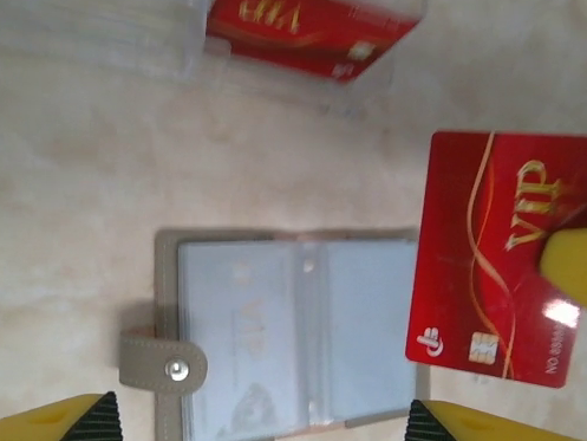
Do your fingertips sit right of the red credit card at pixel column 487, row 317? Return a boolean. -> false
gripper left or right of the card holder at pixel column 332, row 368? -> left
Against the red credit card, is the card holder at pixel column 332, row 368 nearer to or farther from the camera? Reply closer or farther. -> farther
